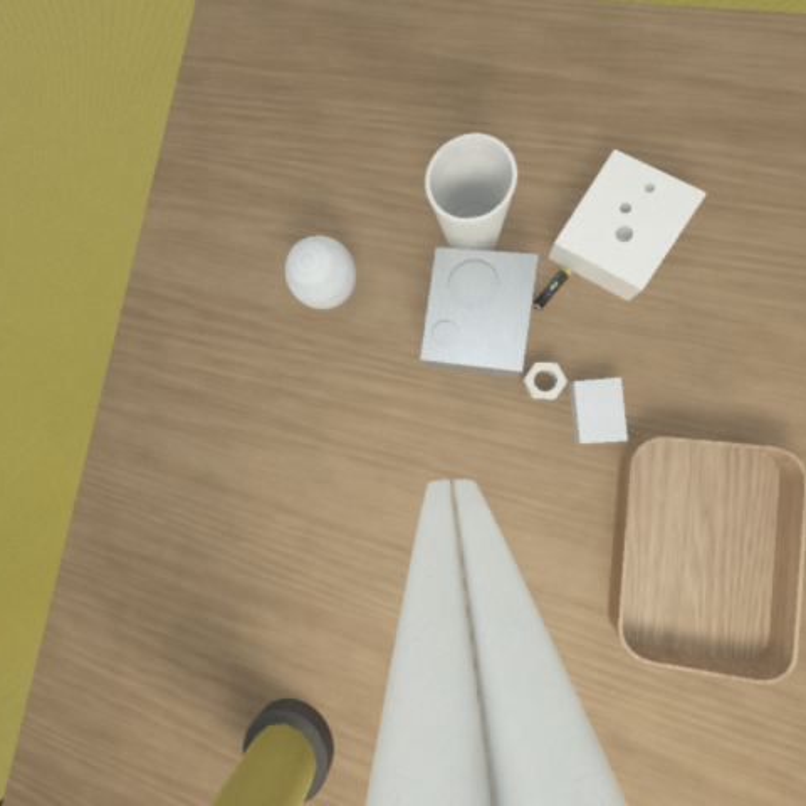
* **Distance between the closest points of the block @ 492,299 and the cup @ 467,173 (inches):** 0.2 inches
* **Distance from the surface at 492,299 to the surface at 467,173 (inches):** 4.2 inches
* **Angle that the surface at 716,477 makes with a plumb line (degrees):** 90 degrees
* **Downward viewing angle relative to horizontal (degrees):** 79 degrees
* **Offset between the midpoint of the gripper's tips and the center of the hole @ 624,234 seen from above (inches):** 8.6 inches
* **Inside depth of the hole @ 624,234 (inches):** 0.7 inches
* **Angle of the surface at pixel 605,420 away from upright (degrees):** 90 degrees
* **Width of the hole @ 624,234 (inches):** 0.6 inches
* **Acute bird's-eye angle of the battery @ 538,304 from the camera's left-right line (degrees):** 50 degrees
